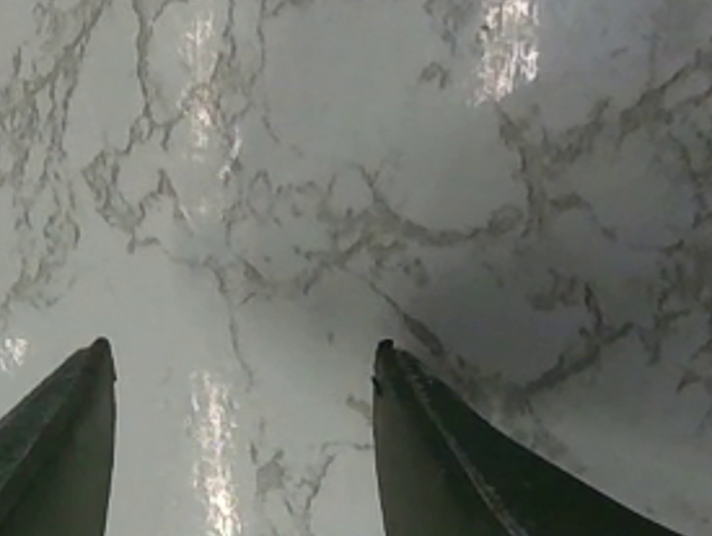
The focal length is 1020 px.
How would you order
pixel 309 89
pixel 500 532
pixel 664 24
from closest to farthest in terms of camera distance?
pixel 500 532 → pixel 664 24 → pixel 309 89

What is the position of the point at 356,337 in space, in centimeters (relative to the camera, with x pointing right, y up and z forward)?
(0.0, -1.1, 15.6)

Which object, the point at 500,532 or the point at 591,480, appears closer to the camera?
the point at 500,532

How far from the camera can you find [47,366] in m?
0.199

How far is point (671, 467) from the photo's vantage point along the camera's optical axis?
0.138m

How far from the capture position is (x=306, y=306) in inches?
6.24

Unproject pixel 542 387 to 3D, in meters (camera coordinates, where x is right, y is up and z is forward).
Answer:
(0.025, -0.016, 0.143)

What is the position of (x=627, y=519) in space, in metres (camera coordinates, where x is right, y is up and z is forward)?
(0.023, -0.021, 0.088)

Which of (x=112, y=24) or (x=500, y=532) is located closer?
(x=500, y=532)

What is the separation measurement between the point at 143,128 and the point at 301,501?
2.73 inches

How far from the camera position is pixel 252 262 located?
16.1 cm

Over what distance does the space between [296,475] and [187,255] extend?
0.138 ft

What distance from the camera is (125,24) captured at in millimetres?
155

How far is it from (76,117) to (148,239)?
0.079 feet

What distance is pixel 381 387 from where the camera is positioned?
0.142 metres

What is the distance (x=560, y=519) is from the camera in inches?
3.45

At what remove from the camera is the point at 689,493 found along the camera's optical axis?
13.8 cm

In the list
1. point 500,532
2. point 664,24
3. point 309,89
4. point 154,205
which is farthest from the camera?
point 154,205

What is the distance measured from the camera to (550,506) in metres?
0.091

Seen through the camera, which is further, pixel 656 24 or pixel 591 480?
pixel 591 480

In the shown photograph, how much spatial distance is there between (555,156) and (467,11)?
0.021 m

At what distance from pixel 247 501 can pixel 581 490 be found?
0.100 metres
